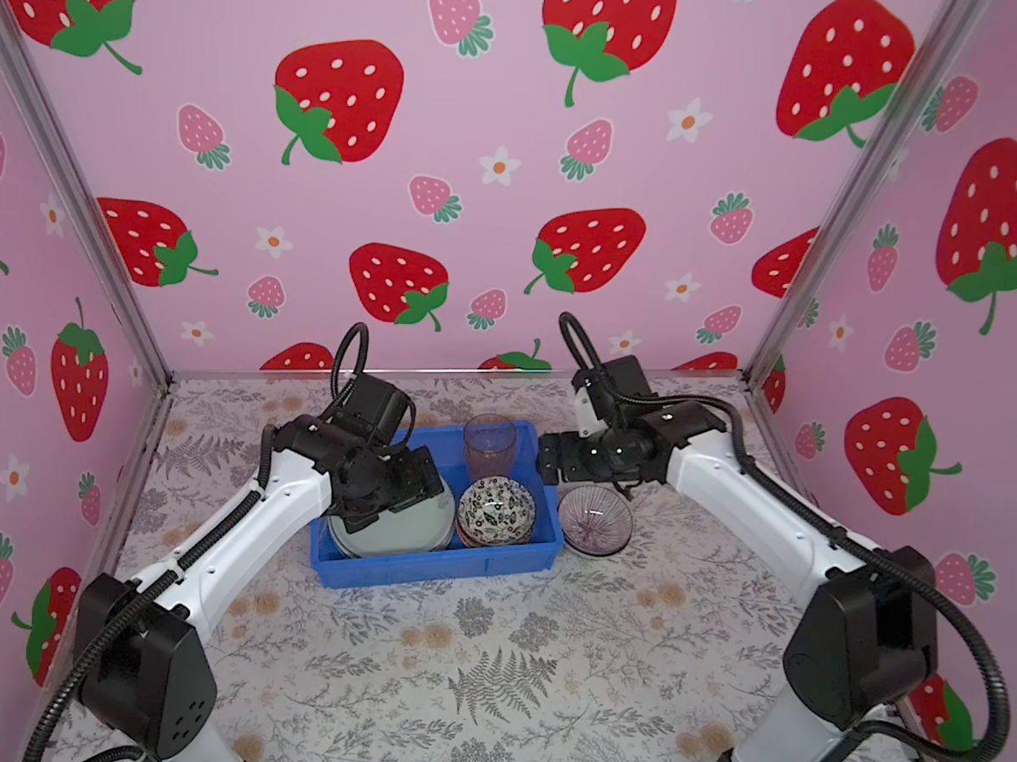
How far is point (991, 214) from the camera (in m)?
0.757
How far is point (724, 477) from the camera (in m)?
0.562
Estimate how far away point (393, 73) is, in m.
0.860
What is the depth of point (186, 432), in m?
1.155
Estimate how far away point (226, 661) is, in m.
0.888
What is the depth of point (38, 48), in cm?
81.6
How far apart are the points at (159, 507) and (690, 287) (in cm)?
100.9
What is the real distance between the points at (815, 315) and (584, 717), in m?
0.801
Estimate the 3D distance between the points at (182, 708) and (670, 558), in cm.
77.3
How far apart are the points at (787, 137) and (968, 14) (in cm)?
21.8
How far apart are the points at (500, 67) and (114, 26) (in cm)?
50.8
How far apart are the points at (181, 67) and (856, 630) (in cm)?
99.6
